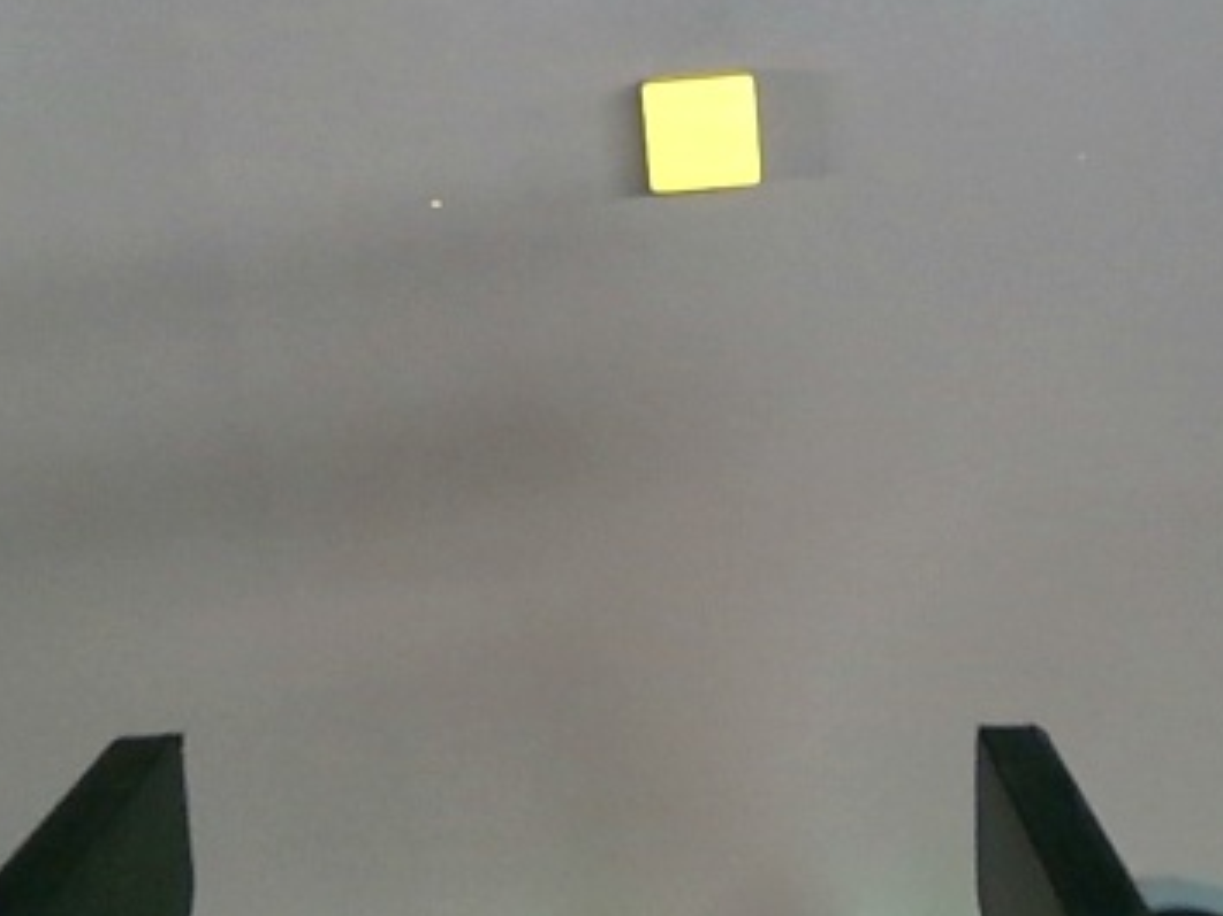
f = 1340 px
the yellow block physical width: 4.9cm
